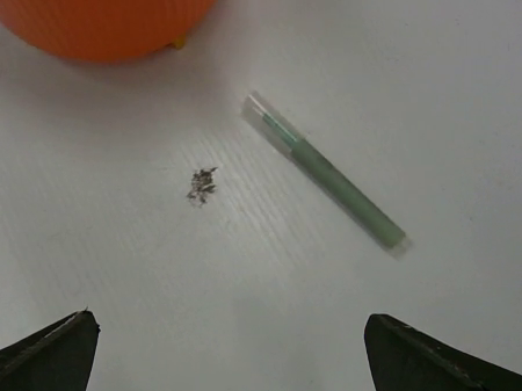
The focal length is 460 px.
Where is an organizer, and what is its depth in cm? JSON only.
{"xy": [94, 9], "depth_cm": 19.8}
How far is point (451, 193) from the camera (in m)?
0.249
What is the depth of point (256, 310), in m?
0.241
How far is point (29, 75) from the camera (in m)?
0.260
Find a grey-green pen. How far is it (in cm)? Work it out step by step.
Position in the image: (325, 173)
Opposite edges: (246, 100), (404, 252)
Span in pixels = √((404 - 246)² + (252 - 100)²) = 219 px
Real span ≈ 12.1 cm
Distance = focal length · real span / span in pixels = 460 · 12.1 / 219 = 25.4 cm
